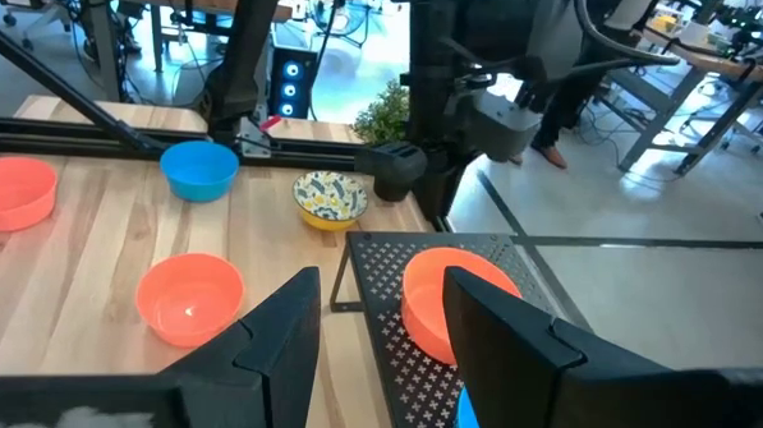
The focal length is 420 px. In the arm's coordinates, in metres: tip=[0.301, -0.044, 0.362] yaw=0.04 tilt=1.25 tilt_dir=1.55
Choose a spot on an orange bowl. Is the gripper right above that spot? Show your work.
Orange bowl: pixel (423, 277)
Going straight down, the gripper lands: below the image
Offset right in the image ≈ 0.087 m
Offset up in the image ≈ 0.187 m
Image right, in the arm's axes = (cos(yaw), sin(yaw)) = (cos(0.04), sin(0.04)) = (0.999, 0.040)
Image up, in the arm's axes = (-sin(yaw), cos(yaw)) = (-0.040, 0.999)
Move = offset right × image right + offset up × image up = 0.087 × (0.999, 0.040) + 0.187 × (-0.040, 0.999) = (0.079, 0.190) m
Target = tip + move = (0.301, -0.044) + (0.079, 0.190) = (0.380, 0.146) m
Distance to move = √(0.079² + 0.190²) = 0.206 m
Lined up (within 0.02 m)? 0.206 ≥ 0.02, so no
